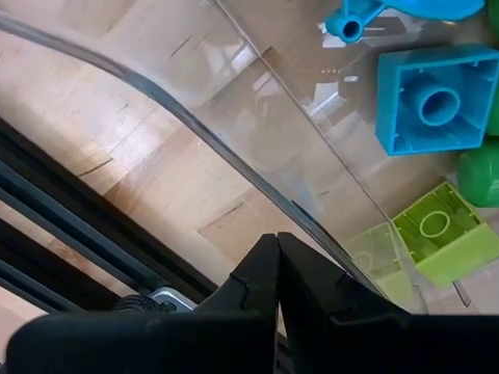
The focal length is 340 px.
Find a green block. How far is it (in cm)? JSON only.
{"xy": [450, 239], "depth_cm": 15.0}
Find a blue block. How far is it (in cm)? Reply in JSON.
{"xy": [437, 81], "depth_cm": 11.8}
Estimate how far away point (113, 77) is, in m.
0.132
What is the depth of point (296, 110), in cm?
13.7
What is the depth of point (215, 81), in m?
0.132
